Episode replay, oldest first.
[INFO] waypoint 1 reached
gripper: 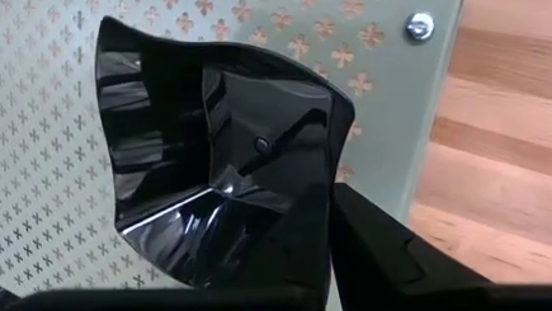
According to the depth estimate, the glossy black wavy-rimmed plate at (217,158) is 148 millimeters from the camera.
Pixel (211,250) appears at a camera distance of 146 millimeters.
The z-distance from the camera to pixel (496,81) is 234 millimeters.
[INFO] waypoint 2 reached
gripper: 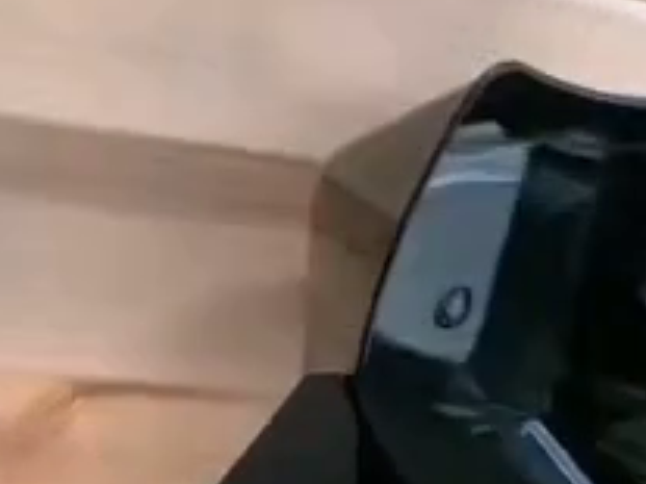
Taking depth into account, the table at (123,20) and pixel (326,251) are 49 millimeters apart.
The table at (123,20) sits 142 millimeters from the camera.
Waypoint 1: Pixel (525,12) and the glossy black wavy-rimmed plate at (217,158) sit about 192 millimeters from each other.
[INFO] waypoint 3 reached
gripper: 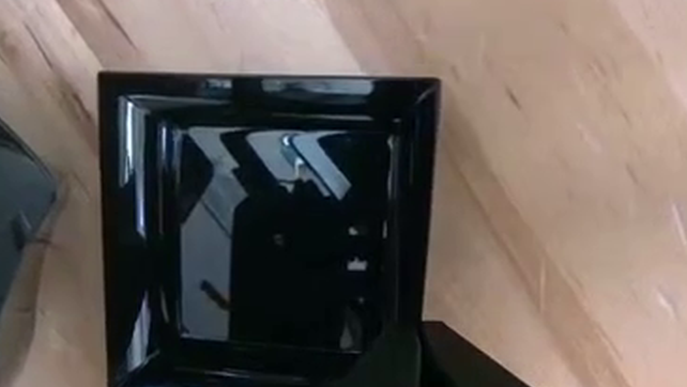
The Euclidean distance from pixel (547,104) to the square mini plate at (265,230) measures 60 millimeters.
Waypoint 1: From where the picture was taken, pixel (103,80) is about 160 millimeters away.
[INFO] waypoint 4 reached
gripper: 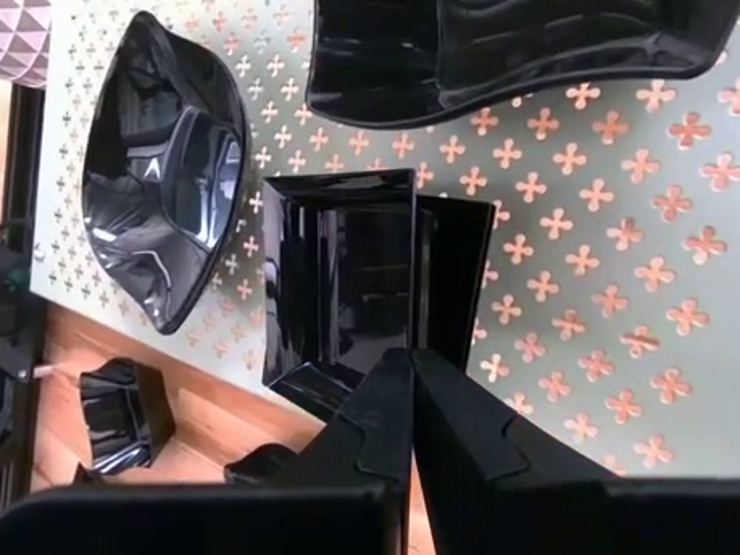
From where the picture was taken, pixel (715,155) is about 112 millimeters away.
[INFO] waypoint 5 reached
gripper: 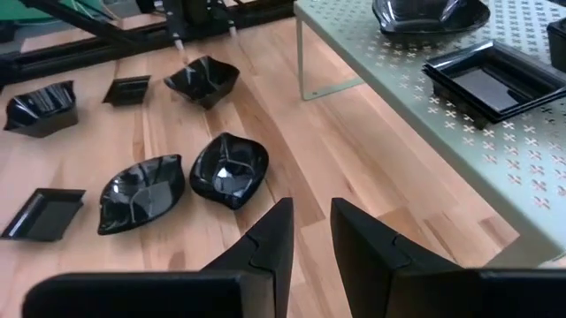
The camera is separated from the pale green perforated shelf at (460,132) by 178 millimeters.
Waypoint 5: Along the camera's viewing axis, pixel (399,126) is 372 millimeters out.
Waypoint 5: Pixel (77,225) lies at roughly 308 millimeters from the camera.
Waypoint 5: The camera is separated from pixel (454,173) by 319 millimeters.
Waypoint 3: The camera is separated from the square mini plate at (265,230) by 124 millimeters.
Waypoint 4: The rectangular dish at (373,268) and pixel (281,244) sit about 24 millimeters from each other.
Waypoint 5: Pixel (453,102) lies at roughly 187 millimeters from the camera.
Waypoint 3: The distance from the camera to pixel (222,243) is 126 millimeters.
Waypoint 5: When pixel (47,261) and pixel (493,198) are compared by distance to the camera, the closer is pixel (493,198).
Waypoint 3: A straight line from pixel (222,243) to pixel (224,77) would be 33 millimeters long.
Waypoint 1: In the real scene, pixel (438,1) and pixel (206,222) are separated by 106 millimeters, point to point.
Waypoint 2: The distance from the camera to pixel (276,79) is 152 millimeters.
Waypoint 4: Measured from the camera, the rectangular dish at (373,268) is 133 millimeters away.
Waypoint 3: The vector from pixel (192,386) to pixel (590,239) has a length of 87 millimeters.
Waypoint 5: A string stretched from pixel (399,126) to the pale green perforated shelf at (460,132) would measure 200 millimeters.
